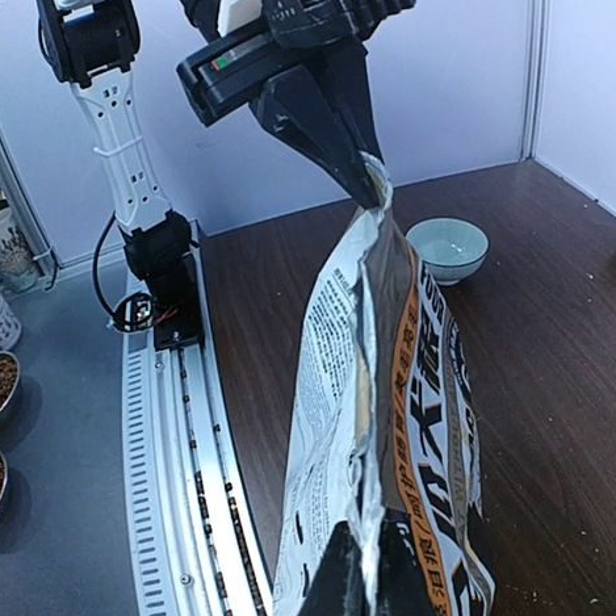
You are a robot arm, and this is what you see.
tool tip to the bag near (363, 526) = 16 millimeters.
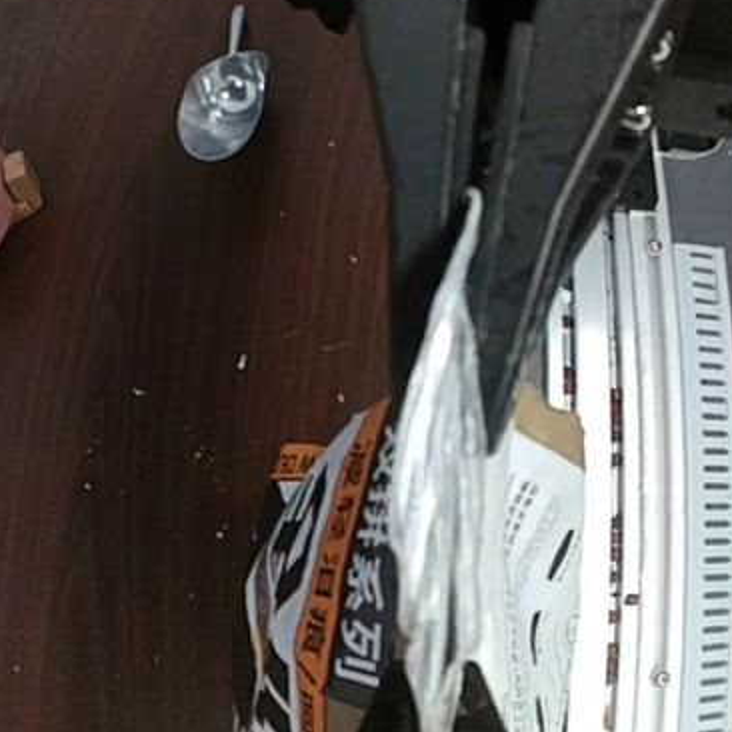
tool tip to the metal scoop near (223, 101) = 402 millimeters.
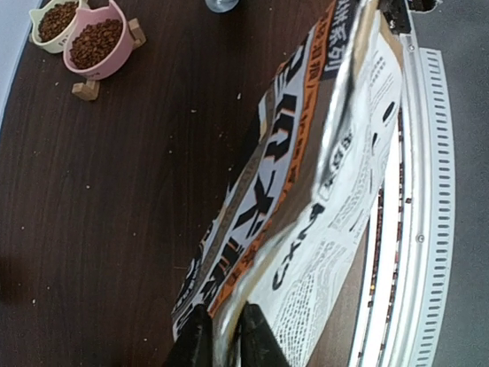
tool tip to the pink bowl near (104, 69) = 434 millimeters.
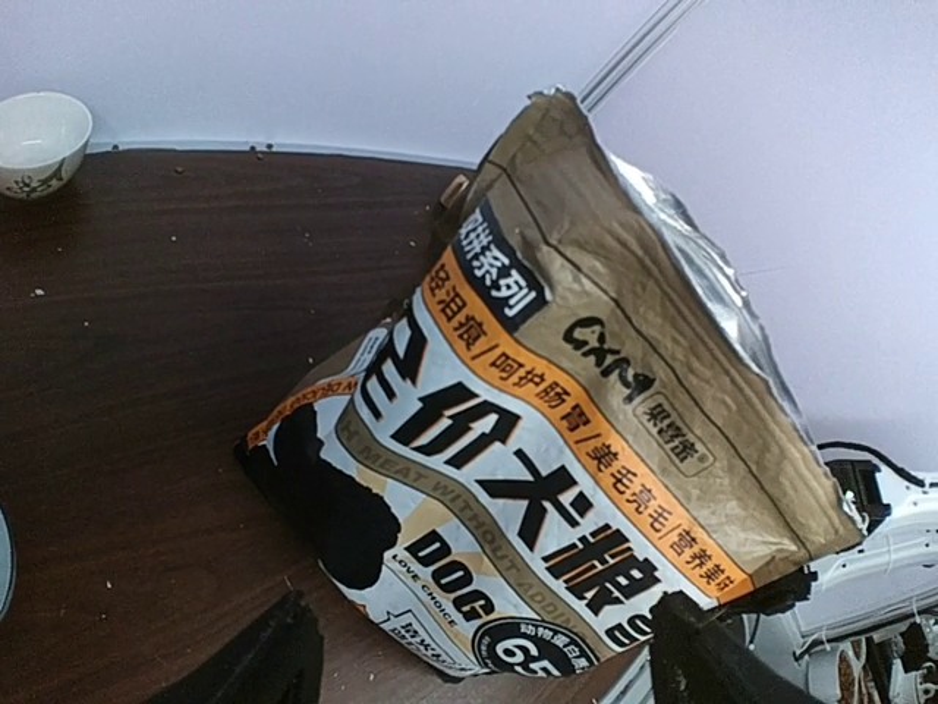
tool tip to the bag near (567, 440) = 100 millimeters.
